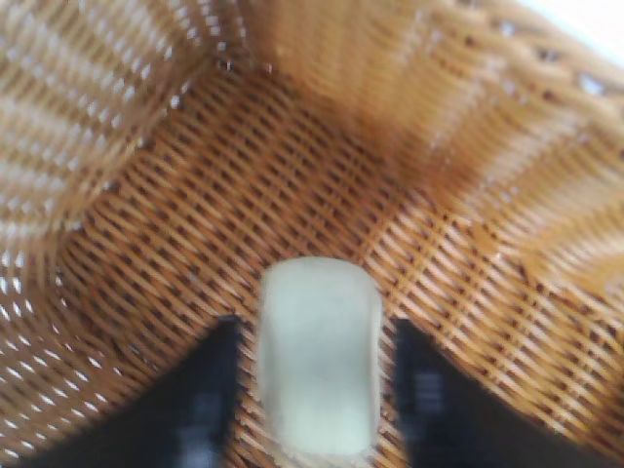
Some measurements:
deeper object, the surface at 231,69 vs the surface at 167,451 = surface at 231,69
measured depth of the surface at 542,437 (mm) = 73
farther target (the surface at 145,414, the surface at 276,88) = surface at 276,88
depth at the surface at 180,409 (mm) = 87
range the surface at 231,69 to the surface at 489,396 (mm) = 171
the surface at 489,396 camera range (mm) = 85
